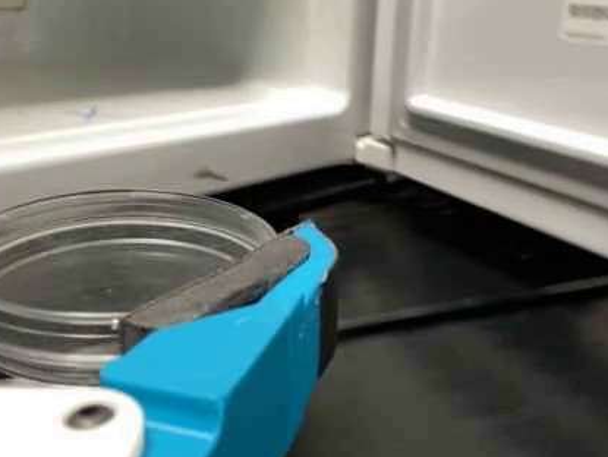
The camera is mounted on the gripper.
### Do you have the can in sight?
No

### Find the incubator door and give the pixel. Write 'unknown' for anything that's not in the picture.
604,21

